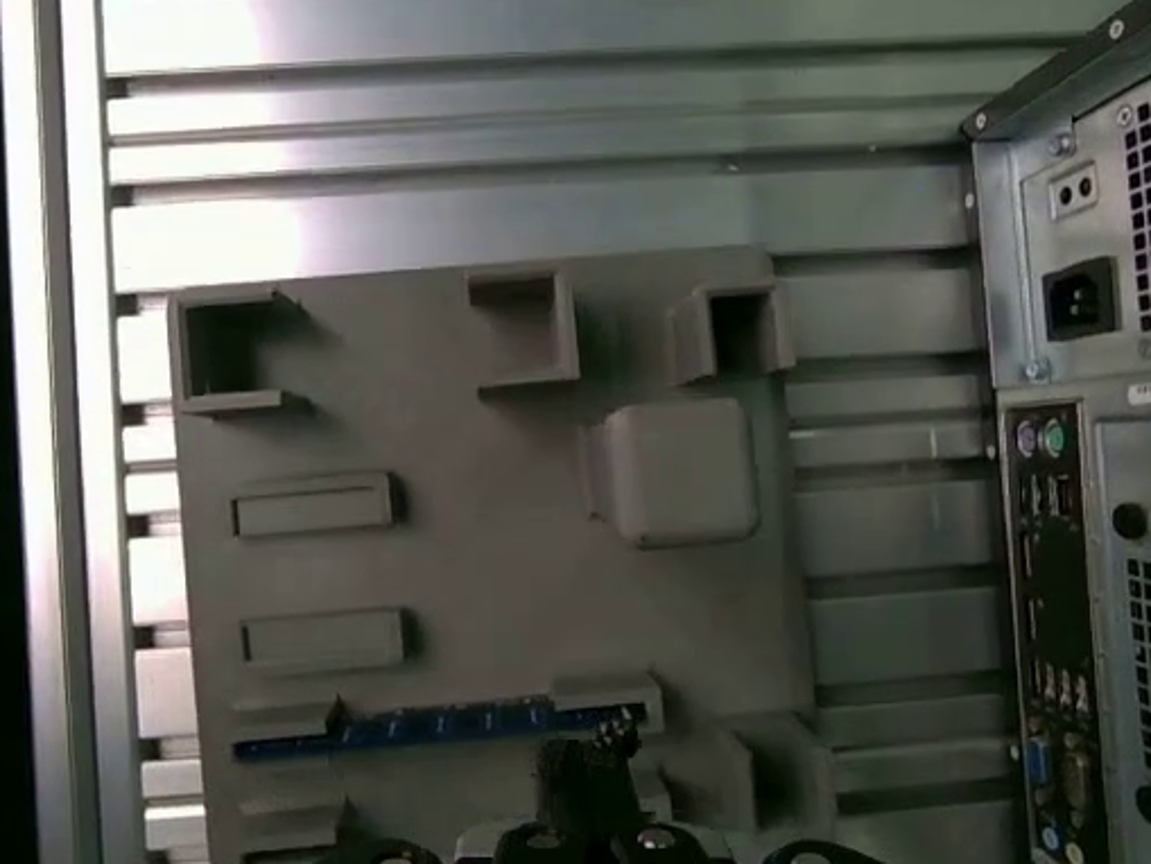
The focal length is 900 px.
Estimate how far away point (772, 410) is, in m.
0.32
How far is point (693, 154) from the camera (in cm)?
33.0
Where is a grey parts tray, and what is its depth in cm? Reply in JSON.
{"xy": [487, 498], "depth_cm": 31.6}
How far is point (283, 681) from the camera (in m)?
0.31
